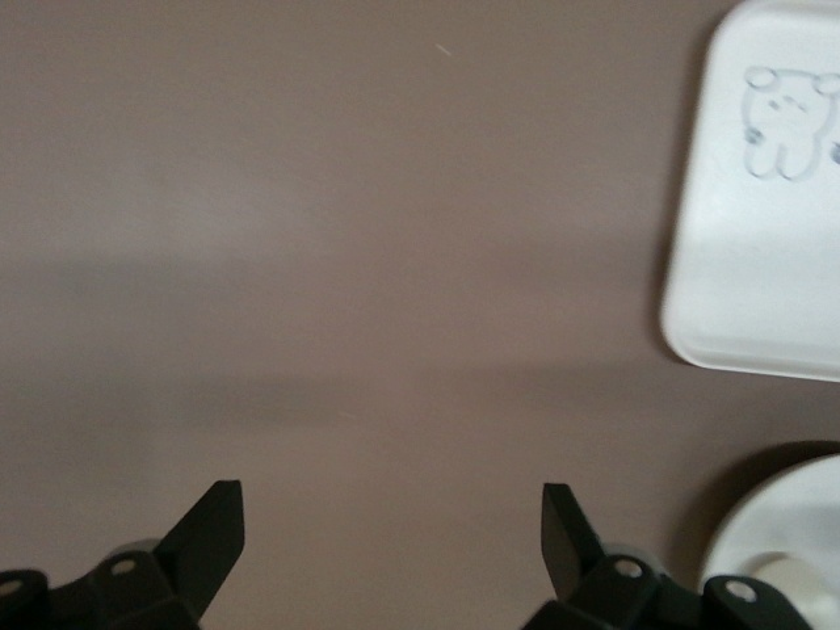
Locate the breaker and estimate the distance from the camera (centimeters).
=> I can't find the breaker in this picture.
